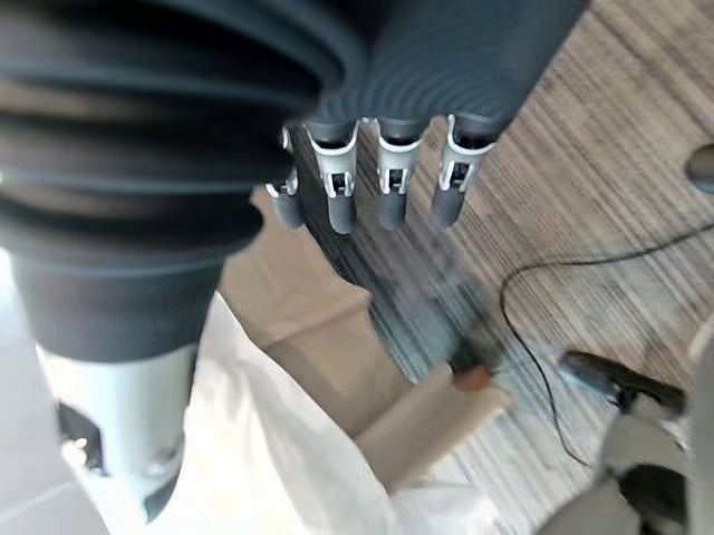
Prompt: what depth is the point at (673,302) at
Measure in inches. Roughly is fine.
Response: 21

Prompt: Give an estimate of the distance between the point at (335,341) and the point at (647,354). Measure in inches. Roughly is fine.
Response: 20

Prompt: Can you tell me whether the point at (335,341) or the point at (147,275) is closer to the camera?
Response: point at (147,275)

Prompt: Depth estimate for the point at (459,411), please. Measure in inches. Roughly is fine.
Response: 25

